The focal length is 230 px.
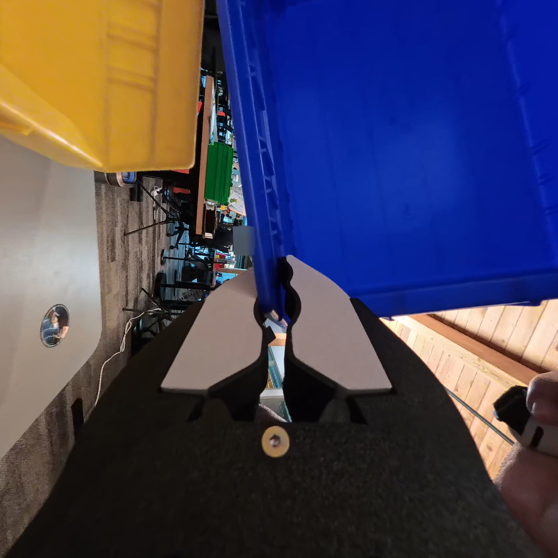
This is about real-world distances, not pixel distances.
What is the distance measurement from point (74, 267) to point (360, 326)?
25.4cm

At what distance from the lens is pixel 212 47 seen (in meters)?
1.399

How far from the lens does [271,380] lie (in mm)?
4965

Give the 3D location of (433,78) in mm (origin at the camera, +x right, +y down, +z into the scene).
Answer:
(119, -155, 181)

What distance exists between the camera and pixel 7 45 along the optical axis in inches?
4.93

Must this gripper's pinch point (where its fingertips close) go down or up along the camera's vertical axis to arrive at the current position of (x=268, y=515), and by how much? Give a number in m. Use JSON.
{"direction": "down", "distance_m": 0.050}

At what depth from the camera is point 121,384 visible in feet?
0.210

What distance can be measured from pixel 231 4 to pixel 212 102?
131.5 centimetres

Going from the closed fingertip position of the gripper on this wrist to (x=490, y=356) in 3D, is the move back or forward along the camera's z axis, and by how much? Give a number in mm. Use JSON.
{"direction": "forward", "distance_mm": 1997}

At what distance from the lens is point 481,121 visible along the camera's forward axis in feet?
0.571

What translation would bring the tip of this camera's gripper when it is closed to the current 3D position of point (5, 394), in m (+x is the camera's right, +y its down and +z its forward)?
(-0.176, 0.084, 0.008)

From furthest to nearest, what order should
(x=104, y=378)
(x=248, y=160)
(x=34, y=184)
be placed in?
1. (x=104, y=378)
2. (x=34, y=184)
3. (x=248, y=160)

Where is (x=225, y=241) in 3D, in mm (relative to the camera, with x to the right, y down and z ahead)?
(-862, -600, 3763)

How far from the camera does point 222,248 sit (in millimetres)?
3871

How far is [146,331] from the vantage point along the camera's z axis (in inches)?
104.77

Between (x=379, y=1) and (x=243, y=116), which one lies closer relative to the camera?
(x=243, y=116)

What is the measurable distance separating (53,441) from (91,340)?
67.66 inches

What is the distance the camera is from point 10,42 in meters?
0.125

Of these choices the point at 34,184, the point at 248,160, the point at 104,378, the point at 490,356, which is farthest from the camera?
the point at 490,356

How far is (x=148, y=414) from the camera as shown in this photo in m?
0.057

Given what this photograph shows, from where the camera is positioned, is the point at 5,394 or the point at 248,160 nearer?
the point at 248,160

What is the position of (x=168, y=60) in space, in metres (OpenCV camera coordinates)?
(-0.071, -0.140, 0.151)

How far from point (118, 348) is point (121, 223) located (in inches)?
43.97

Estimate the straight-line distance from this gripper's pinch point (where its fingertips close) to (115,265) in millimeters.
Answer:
2253

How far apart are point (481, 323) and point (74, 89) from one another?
3234 millimetres

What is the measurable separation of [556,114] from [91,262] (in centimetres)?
39.6

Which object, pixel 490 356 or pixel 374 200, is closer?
pixel 374 200
